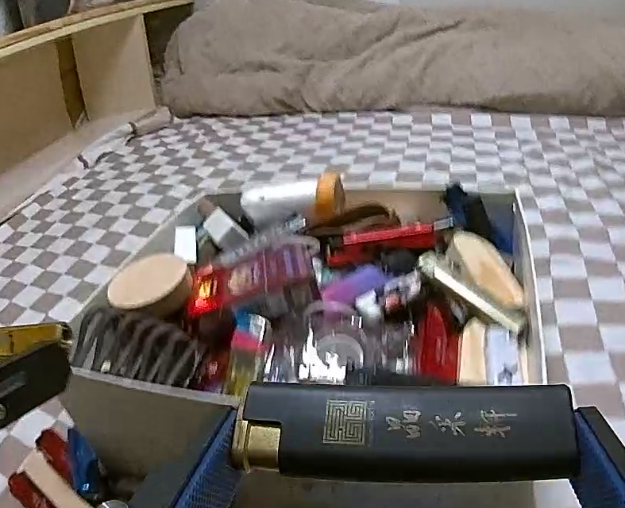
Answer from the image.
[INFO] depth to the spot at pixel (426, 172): 695 millimeters
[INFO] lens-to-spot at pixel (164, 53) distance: 1187 millimeters
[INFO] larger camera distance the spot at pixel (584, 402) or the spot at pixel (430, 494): the spot at pixel (584, 402)
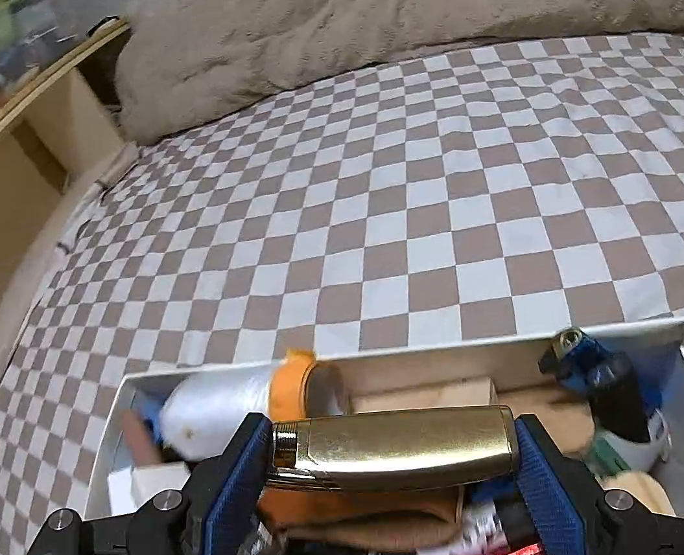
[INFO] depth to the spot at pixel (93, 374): 397 millimeters
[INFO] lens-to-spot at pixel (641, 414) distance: 124 millimeters
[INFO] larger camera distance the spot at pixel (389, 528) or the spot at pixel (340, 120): the spot at pixel (340, 120)
